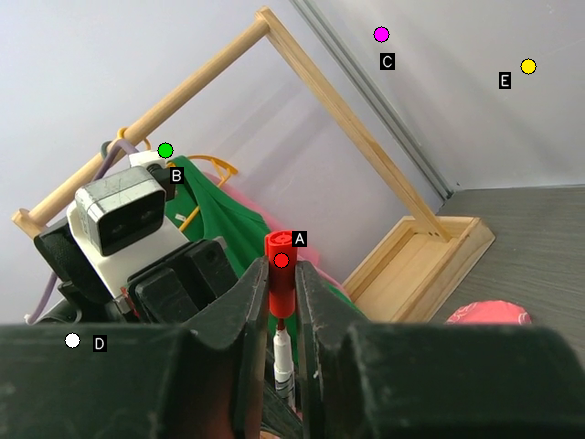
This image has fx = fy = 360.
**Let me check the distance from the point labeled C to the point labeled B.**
0.507 m.

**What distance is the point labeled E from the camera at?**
0.552 m.

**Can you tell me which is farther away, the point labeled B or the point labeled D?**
The point labeled B.

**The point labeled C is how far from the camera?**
0.724 m.

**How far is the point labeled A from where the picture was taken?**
0.135 m.

